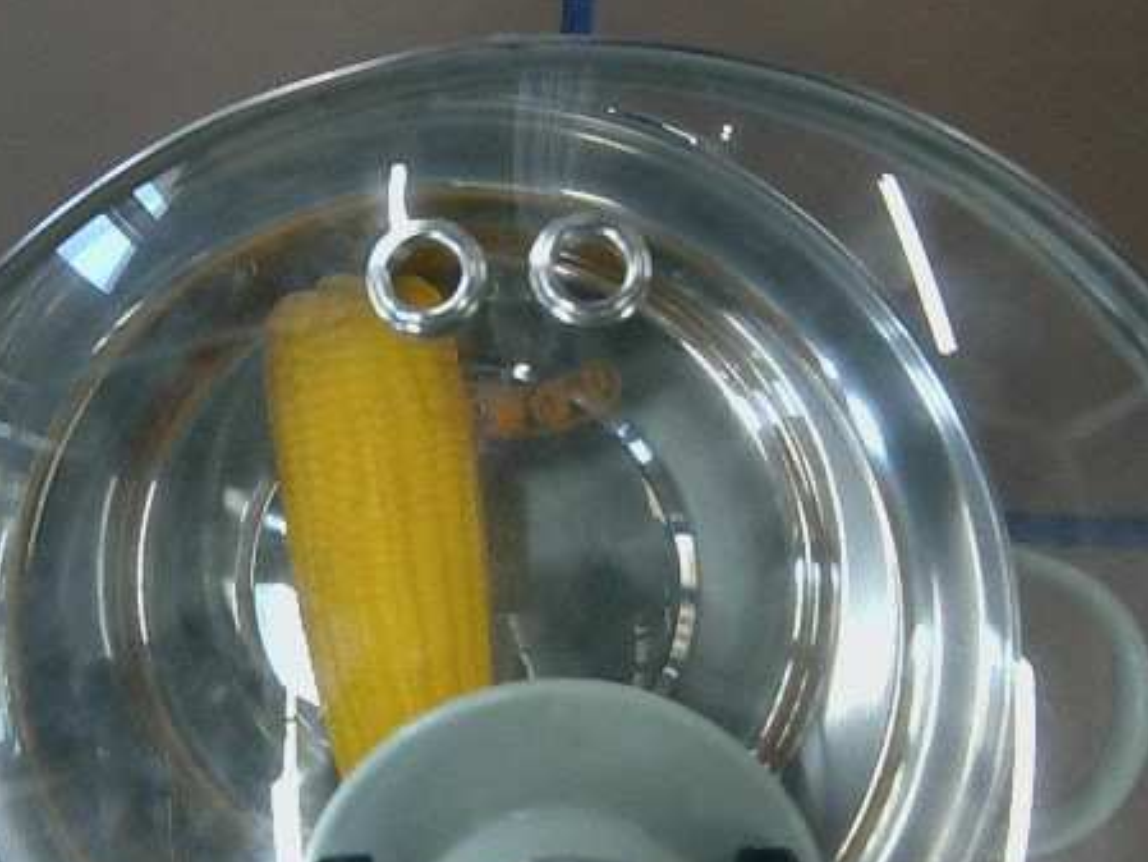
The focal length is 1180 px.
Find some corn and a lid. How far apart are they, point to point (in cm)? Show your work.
Corn: at (369, 402), depth ≈ 24.3 cm
Lid: at (829, 546), depth ≈ 25.8 cm
Gap in the image plane ≈ 10.4 cm
Depth gap = 25.8 - 24.3 = 1.5 cm
Distance = √(gap in the image plane² + depth gap²) = √(10.4² + 1.5²) = 10.5 cm
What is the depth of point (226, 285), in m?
0.22
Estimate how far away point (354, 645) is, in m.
0.26
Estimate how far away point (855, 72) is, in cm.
37.0
